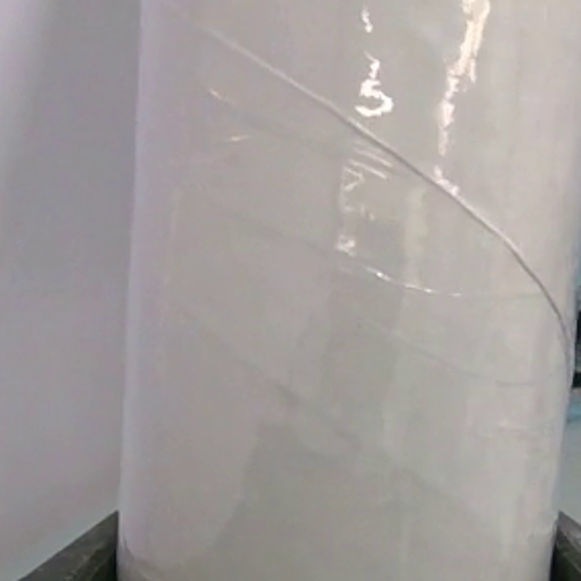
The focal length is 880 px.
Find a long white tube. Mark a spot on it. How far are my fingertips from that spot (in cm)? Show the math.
Where the fingertips would meet: pixel (340, 525), depth ≈ 14.9 cm
Long white tube: pixel (370, 76), depth ≈ 8.8 cm
Ahead = object depth - fingertip depth = 8.8 - 14.9 = -6.1 cm
Right of the fingertips ≈ 0.4 cm
Down from the fingertips ≈ -5.2 cm
Straight-line distance = sqrt(ahead^2 + right^2 + down^2) = sqrt((-6.1)^2 + 0.4^2 + (-5.2)^2) = 8.0 cm
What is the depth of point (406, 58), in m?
0.088
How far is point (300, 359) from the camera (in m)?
0.092
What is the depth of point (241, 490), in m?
0.095
